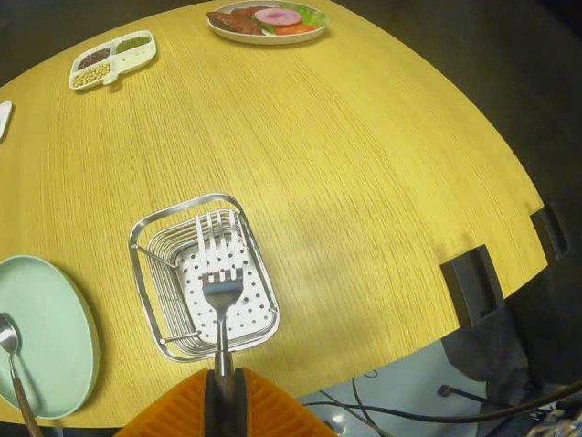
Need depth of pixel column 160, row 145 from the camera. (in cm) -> 31.2 cm
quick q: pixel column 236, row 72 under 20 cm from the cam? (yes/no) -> No
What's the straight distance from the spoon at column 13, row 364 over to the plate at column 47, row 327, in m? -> 0.088 m
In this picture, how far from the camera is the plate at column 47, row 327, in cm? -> 21.5 cm
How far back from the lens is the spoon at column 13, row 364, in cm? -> 17.9 cm
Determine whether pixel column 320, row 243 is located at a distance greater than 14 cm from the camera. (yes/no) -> Yes
